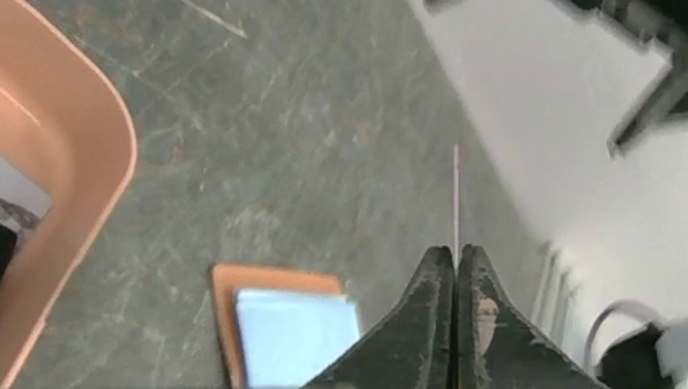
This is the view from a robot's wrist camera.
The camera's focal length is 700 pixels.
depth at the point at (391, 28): 71.3 centimetres.
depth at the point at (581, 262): 87.7 centimetres.
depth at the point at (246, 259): 41.1 centimetres.
